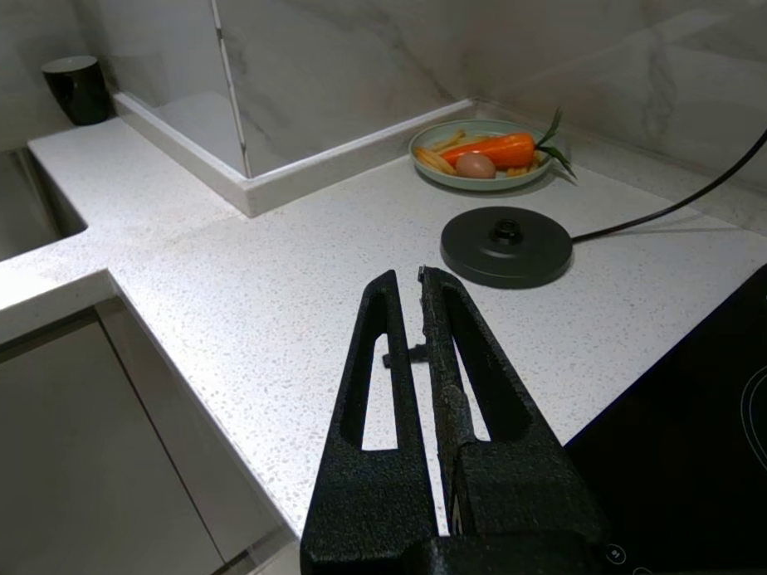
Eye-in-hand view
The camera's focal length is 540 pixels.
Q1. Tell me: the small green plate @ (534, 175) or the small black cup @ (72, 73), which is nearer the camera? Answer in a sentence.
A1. Comparing how far the small green plate @ (534, 175) and the small black cup @ (72, 73) are from the camera, the nearer is the small green plate.

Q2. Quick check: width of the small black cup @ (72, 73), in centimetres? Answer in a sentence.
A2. A grasp on the small black cup @ (72, 73) requires a jaw opening of about 8.9 centimetres.

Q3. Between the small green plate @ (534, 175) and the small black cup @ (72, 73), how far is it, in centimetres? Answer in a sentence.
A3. The distance from the small black cup @ (72, 73) to the small green plate @ (534, 175) is 77.3 centimetres.

